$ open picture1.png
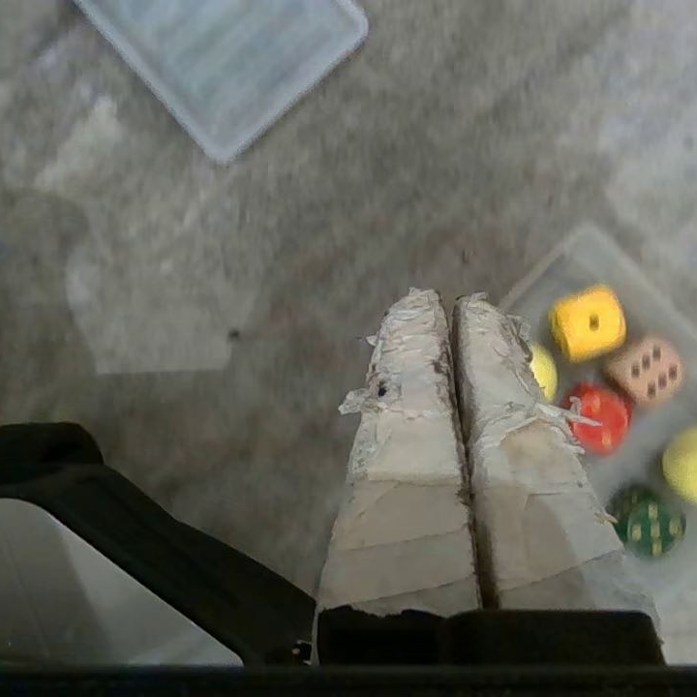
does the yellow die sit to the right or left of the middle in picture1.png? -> right
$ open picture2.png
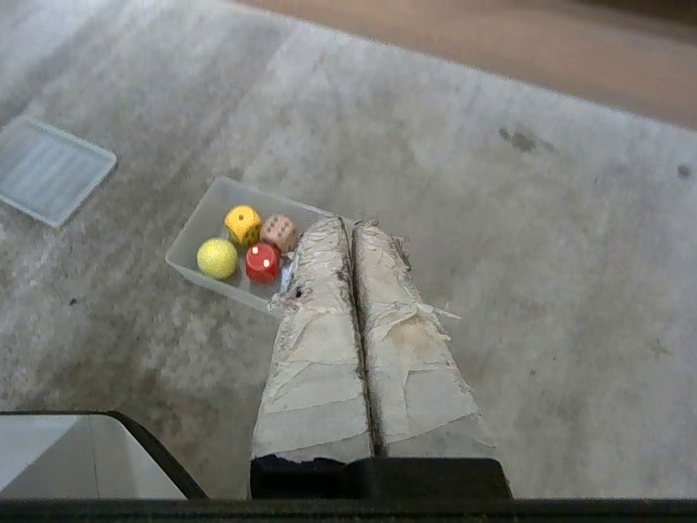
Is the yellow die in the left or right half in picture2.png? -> left
